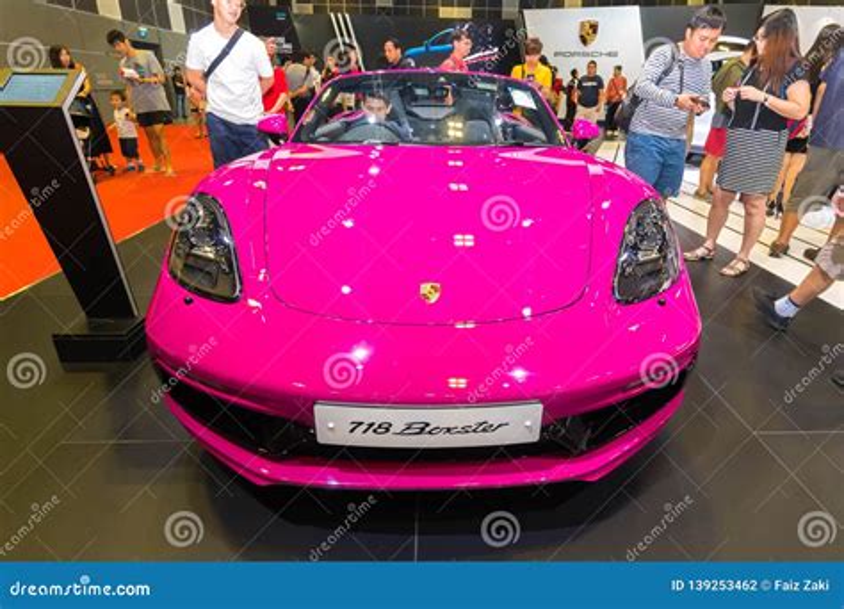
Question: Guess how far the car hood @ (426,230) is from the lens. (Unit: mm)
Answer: It's about 2326 millimeters away.

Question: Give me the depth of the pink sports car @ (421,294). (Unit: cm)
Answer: Its depth is about 210.8 centimeters.

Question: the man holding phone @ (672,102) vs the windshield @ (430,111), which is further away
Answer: Looks like the man holding phone.

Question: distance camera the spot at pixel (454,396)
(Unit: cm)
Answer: It's about 189.6 centimeters away.

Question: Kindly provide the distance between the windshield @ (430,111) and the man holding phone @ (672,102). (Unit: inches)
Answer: Estimated: 64.4 inches.

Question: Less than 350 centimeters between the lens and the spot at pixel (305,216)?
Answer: Yes.

